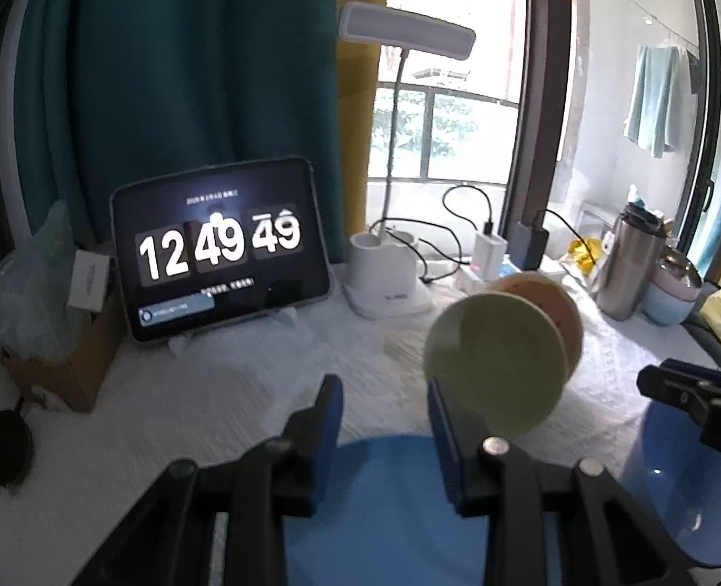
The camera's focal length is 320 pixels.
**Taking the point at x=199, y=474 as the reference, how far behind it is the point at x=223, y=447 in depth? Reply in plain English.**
Looks like 0.157 m.

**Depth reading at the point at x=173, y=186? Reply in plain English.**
I'd say 0.304 m.

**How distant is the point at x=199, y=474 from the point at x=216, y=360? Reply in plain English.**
Approximately 0.262 m.

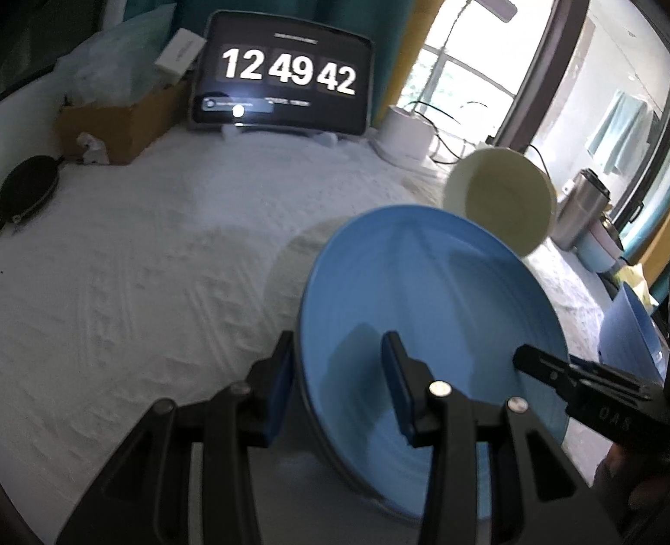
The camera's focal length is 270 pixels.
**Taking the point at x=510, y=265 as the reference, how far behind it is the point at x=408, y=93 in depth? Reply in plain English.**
Looks like 1.414 m.

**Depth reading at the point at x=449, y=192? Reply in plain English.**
I'd say 0.255 m.

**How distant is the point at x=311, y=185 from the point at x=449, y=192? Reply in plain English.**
Approximately 0.144 m.

